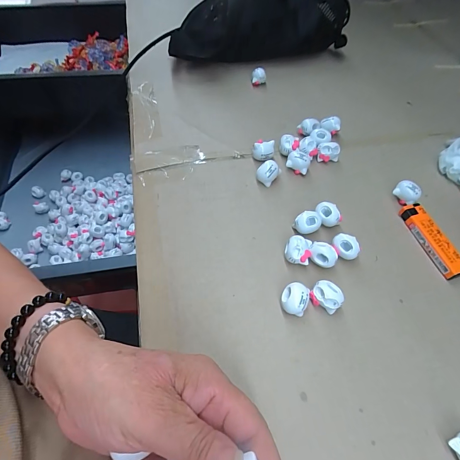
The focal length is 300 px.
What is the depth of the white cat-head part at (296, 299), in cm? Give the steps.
Opposite edges: (296, 282), (296, 316)
Physical span ≈ 2.9 cm
Apparent span = 316 - 282 = 34 px
Distance = focal length · physical span / apparent span = 300 · 2.9 / 34 = 25.6 cm
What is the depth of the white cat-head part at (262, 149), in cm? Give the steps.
Opposite edges: (251, 150), (274, 150)
Physical span ≈ 2.6 cm
Apparent span = 274 - 251 = 23 px
Distance = focal length · physical span / apparent span = 300 · 2.6 / 23 = 33.9 cm
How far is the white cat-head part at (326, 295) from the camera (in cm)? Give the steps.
Opposite edges: (315, 283), (340, 306)
Physical span ≈ 2.9 cm
Apparent span = √((340 - 315)² + (306 - 283)²) = 34 px
Distance = focal length · physical span / apparent span = 300 · 2.9 / 34 = 25.6 cm
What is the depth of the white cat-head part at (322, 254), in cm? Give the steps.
Opposite edges: (309, 257), (338, 257)
Physical span ≈ 2.6 cm
Apparent span = 338 - 309 = 29 px
Distance = focal length · physical span / apparent span = 300 · 2.6 / 29 = 26.9 cm
